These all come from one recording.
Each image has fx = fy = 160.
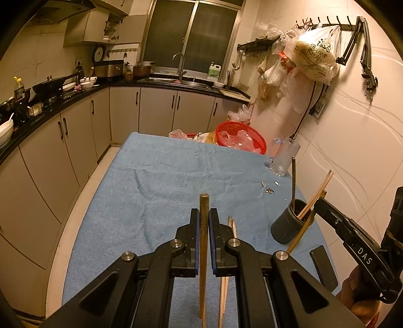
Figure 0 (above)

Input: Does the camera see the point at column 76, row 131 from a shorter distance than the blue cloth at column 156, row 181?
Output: no
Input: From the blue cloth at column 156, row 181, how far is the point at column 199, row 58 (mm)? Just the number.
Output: 1934
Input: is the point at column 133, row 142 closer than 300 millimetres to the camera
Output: no
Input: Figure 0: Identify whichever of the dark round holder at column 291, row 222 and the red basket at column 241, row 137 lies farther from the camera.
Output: red basket
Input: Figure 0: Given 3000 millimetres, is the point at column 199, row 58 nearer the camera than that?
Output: yes
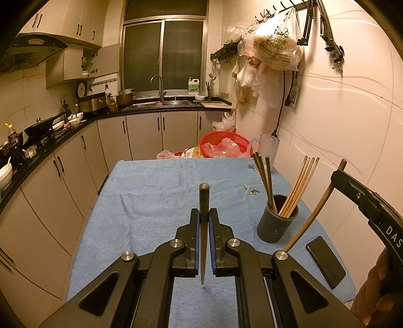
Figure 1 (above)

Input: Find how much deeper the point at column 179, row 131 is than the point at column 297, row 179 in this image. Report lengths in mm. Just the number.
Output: 1225
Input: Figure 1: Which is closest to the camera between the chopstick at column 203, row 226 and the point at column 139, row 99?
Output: chopstick at column 203, row 226
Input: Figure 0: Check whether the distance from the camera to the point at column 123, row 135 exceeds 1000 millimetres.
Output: yes
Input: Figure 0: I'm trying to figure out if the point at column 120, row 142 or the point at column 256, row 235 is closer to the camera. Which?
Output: point at column 256, row 235
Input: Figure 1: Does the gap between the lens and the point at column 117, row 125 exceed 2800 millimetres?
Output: no
